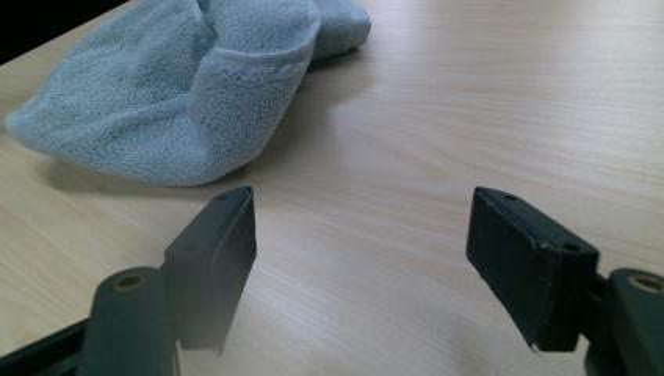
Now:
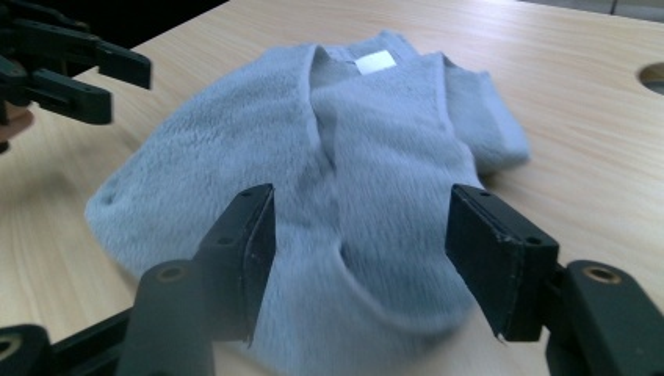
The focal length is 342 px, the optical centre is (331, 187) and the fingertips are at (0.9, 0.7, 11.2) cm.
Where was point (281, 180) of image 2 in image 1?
[178, 51]
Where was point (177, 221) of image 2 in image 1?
[96, 107]
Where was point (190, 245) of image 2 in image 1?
[113, 124]
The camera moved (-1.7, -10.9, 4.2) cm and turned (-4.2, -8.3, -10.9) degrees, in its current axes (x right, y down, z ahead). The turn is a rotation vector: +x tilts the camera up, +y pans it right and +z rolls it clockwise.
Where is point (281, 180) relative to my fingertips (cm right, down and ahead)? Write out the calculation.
Match in image 1: (178, 51)
Lens distortion: small
Corrected for the turn = (178, 51) rotated by (4.2, 8.3, 10.9) degrees = (260, 7)
Disparity in y = 7 - 180 = -173 px
Pixels from centre = 7 - 187 = -180 px
Depth = (focal length × move down - pixels from centre × move ahead) / disparity = (342 × (-10.9) - (-180) × 4.2) / (-173) = (-3727.8 - (-756)) / (-173) = -2971.8 / (-173) = 17.2 cm
Right of the camera = (x - centre x) × depth / focal length = (281 - 331) × 17.2 / 342 = -2.5 cm
Down from the camera = (y - centre y) × depth / focal length = (180 - 187) × 17.2 / 342 = -0.4 cm
From the fingertips = (right, down, depth) - fingertips = (-2.5, -0.4, 17.2) - (0.9, 0.7, 11.2) = (-3.4, -1.1, 6.0) cm
Between the fingers? no
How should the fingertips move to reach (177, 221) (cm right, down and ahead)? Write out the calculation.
Match in image 1: (96, 107)
Lens distortion: small
Corrected for the turn = (96, 107) rotated by (4.2, 8.3, 10.9) degrees = (178, 51)
Disparity in y = 51 - 221 = -170 px
Pixels from centre = 51 - 187 = -136 px
Depth = (focal length × move down - pixels from centre × move ahead) / disparity = (342 × (-10.9) - (-136) × 4.2) / (-170) = (-3727.8 - (-571.2)) / (-170) = -3156.6 / (-170) = 18.6 cm
Right of the camera = (x - centre x) × depth / focal length = (177 - 331) × 18.6 / 342 = -8.4 cm
Down from the camera = (y - centre y) × depth / focal length = (221 - 187) × 18.6 / 342 = 1.8 cm
From the fingertips = (right, down, depth) - fingertips = (-8.4, 1.8, 18.6) - (0.9, 0.7, 11.2) = (-9.3, 1.1, 7.4) cm
Between the fingers? no
